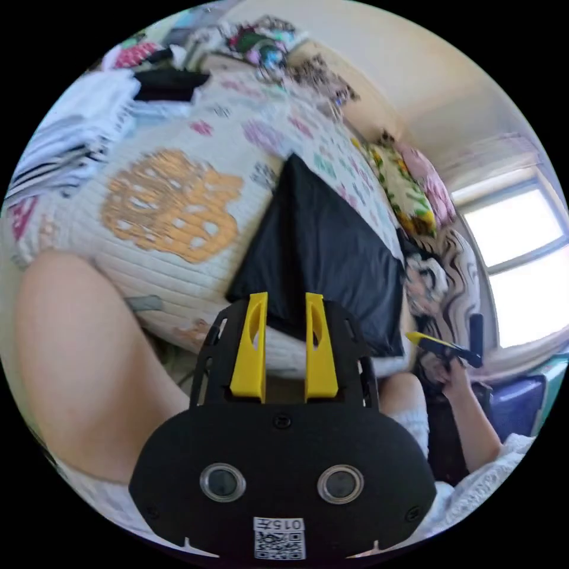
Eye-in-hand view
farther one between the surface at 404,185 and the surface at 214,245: surface at 404,185
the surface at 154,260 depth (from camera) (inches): 6.0
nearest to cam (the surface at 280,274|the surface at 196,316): surface at 196,316
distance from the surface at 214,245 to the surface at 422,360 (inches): 33.8
